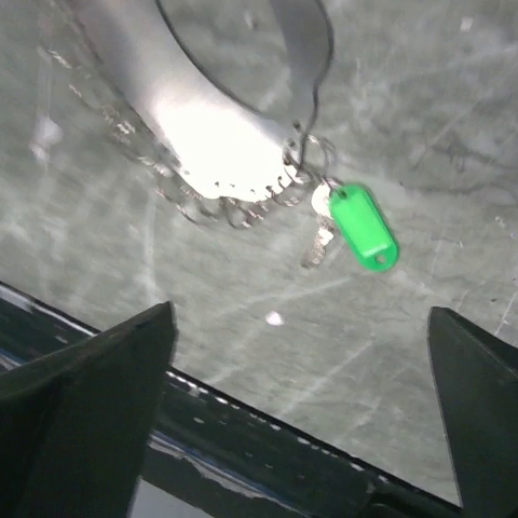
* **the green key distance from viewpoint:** 23.5cm
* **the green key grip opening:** 2.3cm
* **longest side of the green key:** 5.0cm
